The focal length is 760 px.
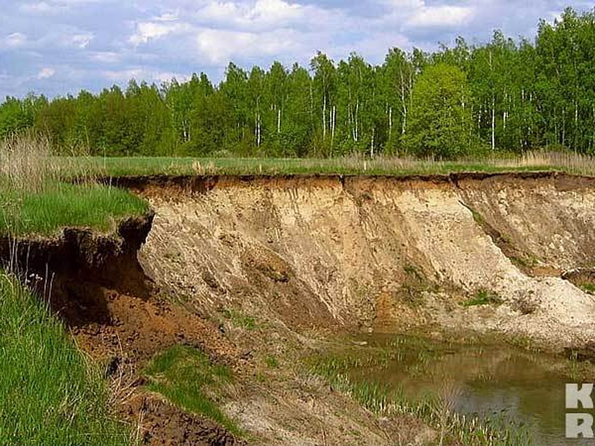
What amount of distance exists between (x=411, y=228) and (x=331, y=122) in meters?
32.2

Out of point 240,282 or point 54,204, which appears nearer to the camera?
point 54,204

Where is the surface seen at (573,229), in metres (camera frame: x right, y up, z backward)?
(10.64, -0.24, -29.31)

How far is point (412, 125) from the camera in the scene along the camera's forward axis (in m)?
47.6

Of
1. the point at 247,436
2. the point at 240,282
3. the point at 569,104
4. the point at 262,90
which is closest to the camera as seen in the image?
the point at 247,436

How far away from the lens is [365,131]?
179 feet

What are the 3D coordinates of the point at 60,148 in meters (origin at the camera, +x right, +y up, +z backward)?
(-5.64, 1.77, -18.06)

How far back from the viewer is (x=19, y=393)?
686 cm

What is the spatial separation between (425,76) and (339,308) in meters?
27.5

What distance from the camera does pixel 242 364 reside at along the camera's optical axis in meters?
13.9

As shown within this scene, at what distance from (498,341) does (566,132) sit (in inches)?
1132

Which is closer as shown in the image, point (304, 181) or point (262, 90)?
point (304, 181)

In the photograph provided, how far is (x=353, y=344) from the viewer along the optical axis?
21.4 m

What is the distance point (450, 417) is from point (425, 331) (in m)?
9.13

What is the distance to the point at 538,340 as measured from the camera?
2197 centimetres

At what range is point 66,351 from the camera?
26.6 feet

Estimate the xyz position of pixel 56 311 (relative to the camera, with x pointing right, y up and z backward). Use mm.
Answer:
(-3249, -1199, -10234)

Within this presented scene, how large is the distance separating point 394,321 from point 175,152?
1421 inches

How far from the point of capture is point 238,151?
56625mm

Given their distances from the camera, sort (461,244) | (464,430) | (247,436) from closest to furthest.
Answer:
(247,436)
(464,430)
(461,244)

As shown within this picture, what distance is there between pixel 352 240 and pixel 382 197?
232 cm

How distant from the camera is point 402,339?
2227 cm

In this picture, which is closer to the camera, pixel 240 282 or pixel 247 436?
pixel 247 436
